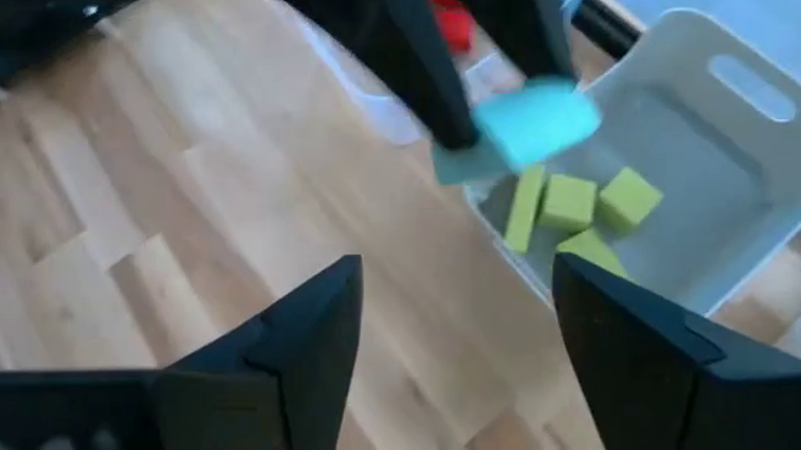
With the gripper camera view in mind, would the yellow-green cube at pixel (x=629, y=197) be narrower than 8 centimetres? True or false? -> true
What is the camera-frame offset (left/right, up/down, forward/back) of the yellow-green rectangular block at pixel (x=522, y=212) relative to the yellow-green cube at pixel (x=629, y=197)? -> left 7 centimetres, down 1 centimetre and forward 0 centimetres
